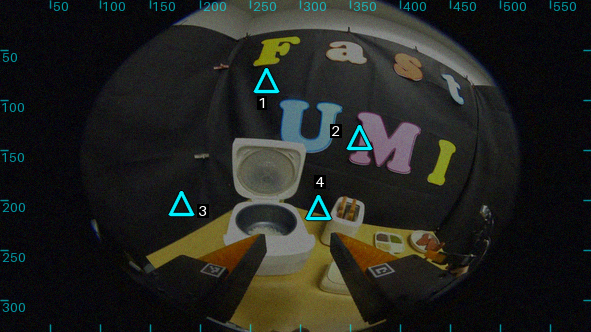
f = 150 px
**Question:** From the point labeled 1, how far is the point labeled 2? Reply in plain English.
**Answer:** Approximately 25.4 inches.

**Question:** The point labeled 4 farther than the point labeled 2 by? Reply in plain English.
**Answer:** Around 4.6 inches deeper.

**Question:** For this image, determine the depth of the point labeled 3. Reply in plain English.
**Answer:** 28.1 inches from the camera.

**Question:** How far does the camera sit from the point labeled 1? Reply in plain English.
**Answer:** The depth is 28.4 inches.

